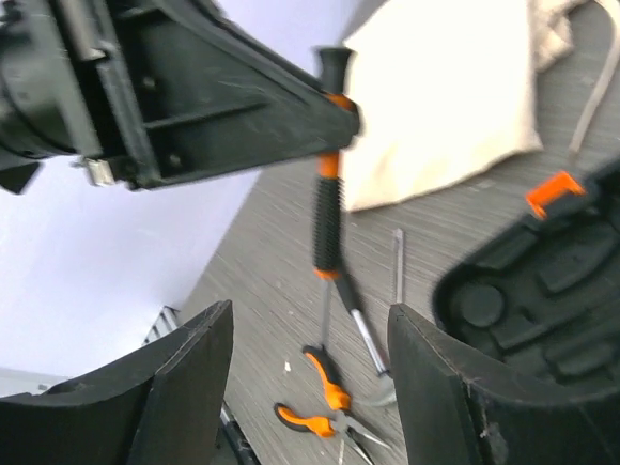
<question>The tool case near x=559, y=298 doesn't move, so does the fat orange-handled screwdriver near x=334, y=58 have to travel farther from the camera or closer to the camera to get to it?</question>
<answer>Farther.</answer>
<question>Is the fat orange-handled screwdriver near x=334, y=58 found to the left or right of the tool case near x=559, y=298 in this wrist-cam image?</question>
<answer>Left.</answer>
<question>With the fat orange-handled screwdriver near x=334, y=58 as the fixed target, is the tool case near x=559, y=298 moved down or up in the image?</question>
<answer>Up.</answer>
